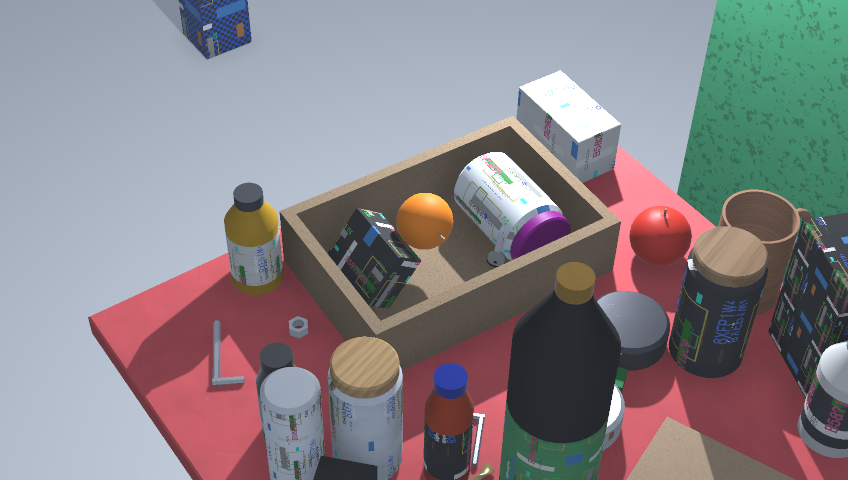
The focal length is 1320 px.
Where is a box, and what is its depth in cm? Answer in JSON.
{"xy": [569, 125], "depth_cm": 150.2}
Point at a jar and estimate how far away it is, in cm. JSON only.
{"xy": [508, 205], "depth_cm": 140.2}
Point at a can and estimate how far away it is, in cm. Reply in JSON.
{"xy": [637, 327], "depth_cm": 133.8}
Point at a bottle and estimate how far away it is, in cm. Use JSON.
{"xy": [560, 383], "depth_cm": 103.5}
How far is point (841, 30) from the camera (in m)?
1.579
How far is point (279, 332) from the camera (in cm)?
137.3
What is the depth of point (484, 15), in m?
3.286
